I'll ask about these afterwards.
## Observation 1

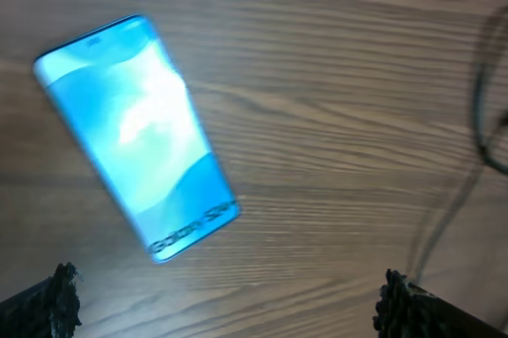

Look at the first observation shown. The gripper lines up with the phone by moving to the left.
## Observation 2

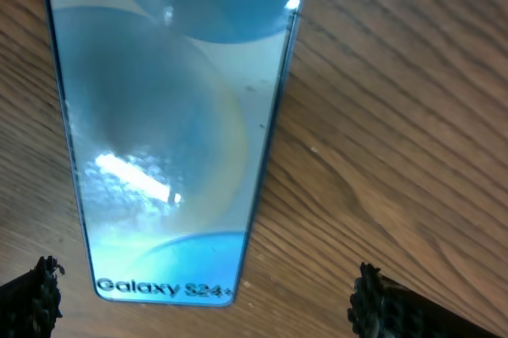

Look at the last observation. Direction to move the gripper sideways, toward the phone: left.
